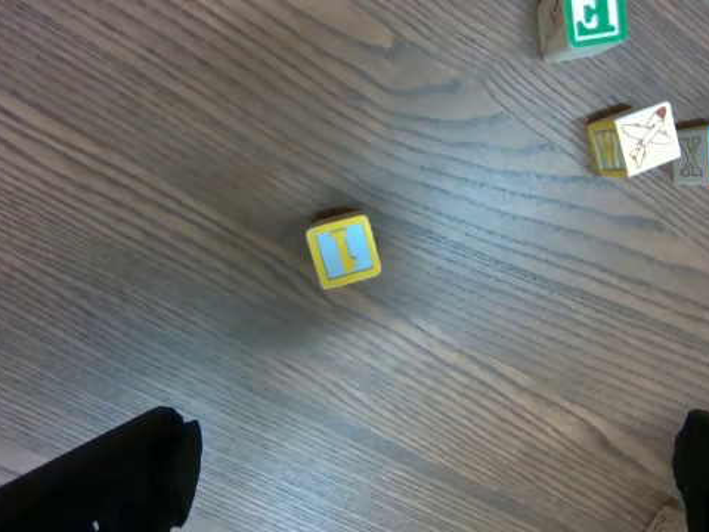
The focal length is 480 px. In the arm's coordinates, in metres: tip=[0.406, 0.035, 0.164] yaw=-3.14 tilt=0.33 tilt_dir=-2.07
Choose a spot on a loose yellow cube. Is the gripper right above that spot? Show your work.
Loose yellow cube: pixel (343, 250)
Going straight down, the gripper lands at: (368, 277)
Gap right in the picture ~ -0.014 m
Gap up in the picture ~ 0.020 m
Picture right, in the arm's axes = (cos(yaw), sin(yaw)) = (cos(-3.14), sin(-3.14)) = (-1.000, -0.002)
Picture up, in the arm's axes = (-sin(yaw), cos(yaw)) = (0.002, -1.000)
Move = gap right * picture right + gap up * picture up = -0.014 * (-1.000, -0.002) + 0.020 * (0.002, -1.000) = (0.014, -0.020) m
Target = tip + move = (0.406, 0.035) + (0.014, -0.020) = (0.420, 0.015) m
Distance to move = sqrt(0.014**2 + (-0.020)**2) = 0.024 m
Lined up (within 0.02 m)? 0.024 >= 0.02, so no
